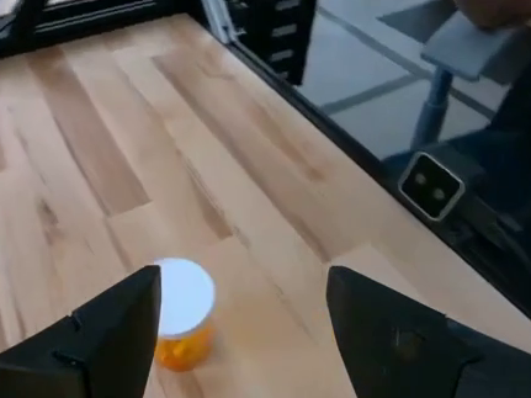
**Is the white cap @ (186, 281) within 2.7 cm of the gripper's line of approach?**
no

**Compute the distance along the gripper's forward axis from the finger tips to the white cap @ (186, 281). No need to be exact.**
Looks like 0.09 m.

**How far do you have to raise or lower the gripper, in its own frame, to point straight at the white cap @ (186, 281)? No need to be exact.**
It's 0.05 m down in the gripper's frame.

